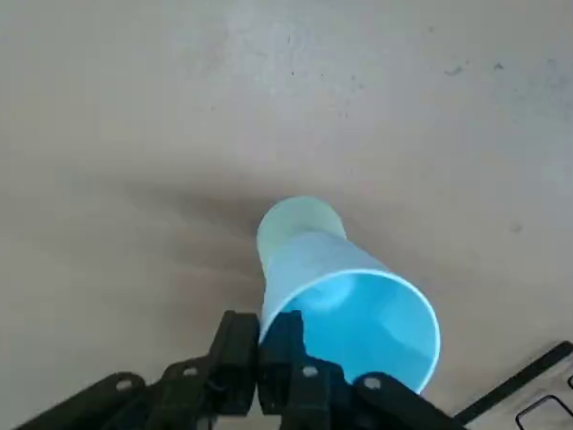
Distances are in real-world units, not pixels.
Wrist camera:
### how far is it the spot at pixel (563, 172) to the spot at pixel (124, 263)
approx. 37.8 cm

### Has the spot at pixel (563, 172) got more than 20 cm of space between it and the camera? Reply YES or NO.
YES

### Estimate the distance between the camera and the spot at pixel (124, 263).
approx. 30.8 cm

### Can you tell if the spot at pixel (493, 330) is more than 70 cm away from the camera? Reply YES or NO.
NO

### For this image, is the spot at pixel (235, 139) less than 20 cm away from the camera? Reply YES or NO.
NO

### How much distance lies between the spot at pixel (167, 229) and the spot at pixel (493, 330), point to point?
approx. 30.8 cm

